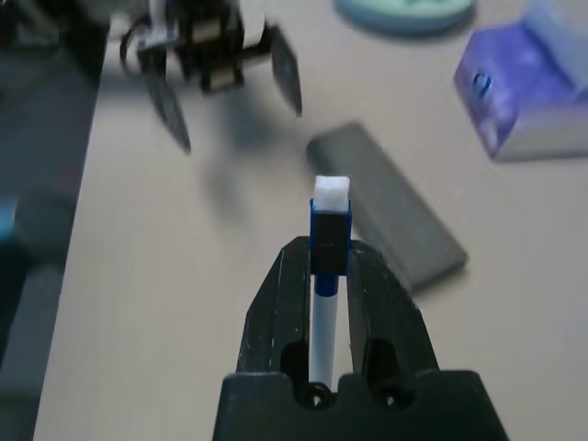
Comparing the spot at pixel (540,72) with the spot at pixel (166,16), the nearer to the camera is the spot at pixel (166,16).
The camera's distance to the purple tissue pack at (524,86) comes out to 310 mm.
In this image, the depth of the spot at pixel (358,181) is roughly 291 mm.
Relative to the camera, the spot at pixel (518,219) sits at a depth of 304 mm.
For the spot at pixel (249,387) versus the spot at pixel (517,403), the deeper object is the spot at pixel (517,403).
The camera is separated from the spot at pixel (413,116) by 367 mm.
